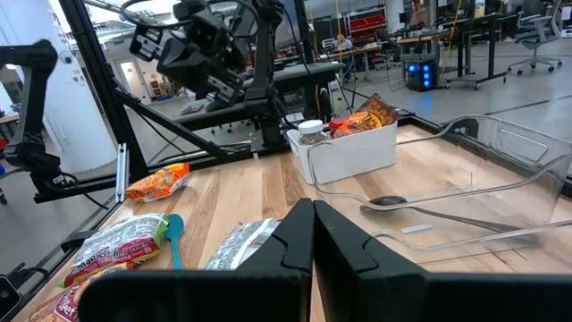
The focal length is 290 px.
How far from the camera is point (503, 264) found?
0.297m

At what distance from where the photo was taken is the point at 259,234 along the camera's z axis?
36.1 cm

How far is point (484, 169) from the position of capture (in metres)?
0.480

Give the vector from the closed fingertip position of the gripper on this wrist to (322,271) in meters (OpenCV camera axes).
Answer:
(0.000, 0.013, -0.025)

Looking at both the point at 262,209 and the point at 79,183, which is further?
the point at 79,183

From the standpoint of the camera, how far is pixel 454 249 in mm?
328

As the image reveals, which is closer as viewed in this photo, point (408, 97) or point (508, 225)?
point (508, 225)

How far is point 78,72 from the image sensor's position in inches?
131.24

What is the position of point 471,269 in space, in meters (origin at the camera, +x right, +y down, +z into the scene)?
(0.193, 0.111, 0.299)

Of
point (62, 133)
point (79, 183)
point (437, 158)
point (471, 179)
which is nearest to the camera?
point (471, 179)

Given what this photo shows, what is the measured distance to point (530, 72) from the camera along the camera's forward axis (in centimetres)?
411.0

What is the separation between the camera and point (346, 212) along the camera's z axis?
17.39 inches

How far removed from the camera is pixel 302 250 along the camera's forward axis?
0.065 m

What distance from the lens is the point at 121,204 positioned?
0.643 meters

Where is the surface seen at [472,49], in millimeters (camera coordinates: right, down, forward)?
(2970, -1805, 4580)

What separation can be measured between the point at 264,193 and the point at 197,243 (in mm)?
163

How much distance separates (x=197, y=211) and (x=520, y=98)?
391.1cm

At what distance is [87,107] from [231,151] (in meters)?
3.534

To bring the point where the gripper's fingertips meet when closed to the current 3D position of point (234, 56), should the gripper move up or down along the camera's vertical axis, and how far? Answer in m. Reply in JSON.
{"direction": "up", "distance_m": 0.227}

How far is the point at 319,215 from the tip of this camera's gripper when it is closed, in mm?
22

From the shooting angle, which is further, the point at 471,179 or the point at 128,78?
the point at 128,78

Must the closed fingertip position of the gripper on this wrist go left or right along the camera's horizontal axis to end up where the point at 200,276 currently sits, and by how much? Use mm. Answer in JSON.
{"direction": "left", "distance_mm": 21}

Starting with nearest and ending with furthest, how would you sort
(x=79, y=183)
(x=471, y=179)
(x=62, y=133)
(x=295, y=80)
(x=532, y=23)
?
(x=471, y=179) < (x=79, y=183) < (x=295, y=80) < (x=62, y=133) < (x=532, y=23)

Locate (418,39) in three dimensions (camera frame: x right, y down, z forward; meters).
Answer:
(1.918, -1.781, 4.167)

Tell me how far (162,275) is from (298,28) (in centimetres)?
119.9

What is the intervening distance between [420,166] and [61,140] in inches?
163.68

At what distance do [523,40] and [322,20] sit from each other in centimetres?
278.3
